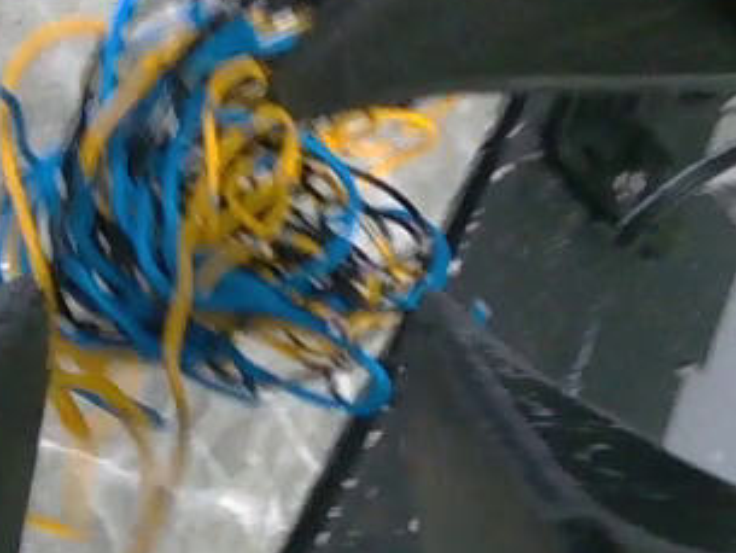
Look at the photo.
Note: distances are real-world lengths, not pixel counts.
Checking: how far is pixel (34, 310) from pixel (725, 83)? Approx. 11.2 cm
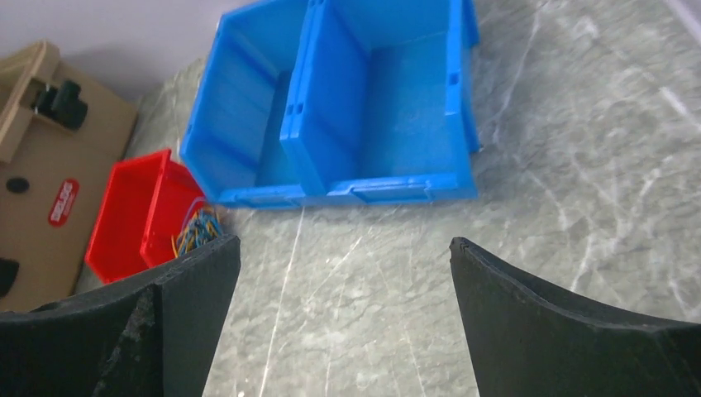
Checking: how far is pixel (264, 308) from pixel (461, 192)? Approx. 25.6 cm
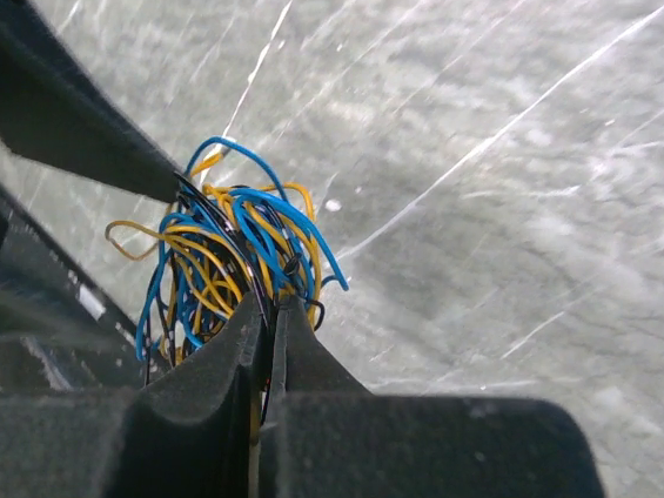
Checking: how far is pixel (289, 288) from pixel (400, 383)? Approx. 10.8 cm
